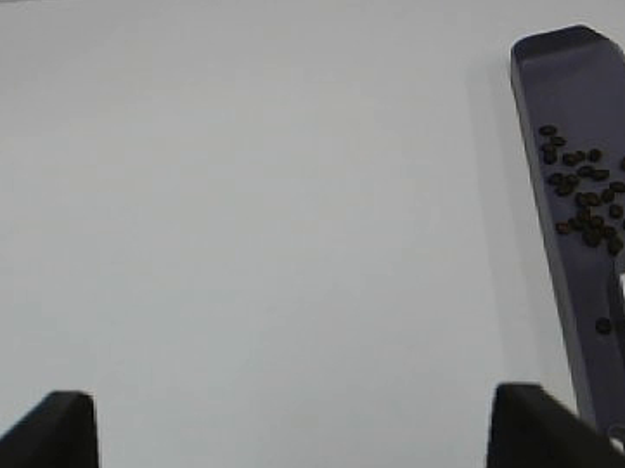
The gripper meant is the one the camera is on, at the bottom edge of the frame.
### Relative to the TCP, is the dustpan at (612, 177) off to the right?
Yes

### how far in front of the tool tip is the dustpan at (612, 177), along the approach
0.340 m

